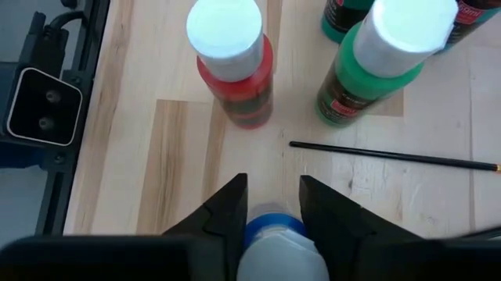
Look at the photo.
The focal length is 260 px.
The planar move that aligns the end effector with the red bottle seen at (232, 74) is 1.7 cm to the left and 4.6 cm up.
